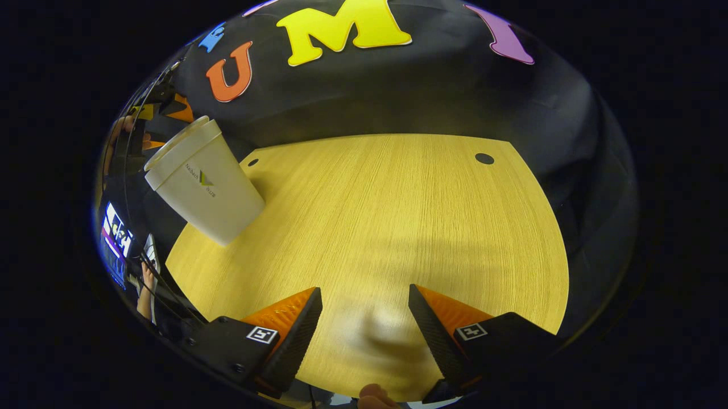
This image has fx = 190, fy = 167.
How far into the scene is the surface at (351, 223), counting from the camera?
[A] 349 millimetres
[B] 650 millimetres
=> A
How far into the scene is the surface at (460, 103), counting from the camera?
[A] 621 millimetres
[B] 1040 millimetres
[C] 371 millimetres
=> C
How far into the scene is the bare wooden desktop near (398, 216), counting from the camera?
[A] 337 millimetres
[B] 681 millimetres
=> A
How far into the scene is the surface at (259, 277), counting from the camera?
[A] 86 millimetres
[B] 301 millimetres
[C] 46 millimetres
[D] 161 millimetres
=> B
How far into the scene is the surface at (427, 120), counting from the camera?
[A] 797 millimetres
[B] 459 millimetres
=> B
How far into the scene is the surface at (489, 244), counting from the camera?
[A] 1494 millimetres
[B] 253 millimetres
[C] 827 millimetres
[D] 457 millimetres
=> B
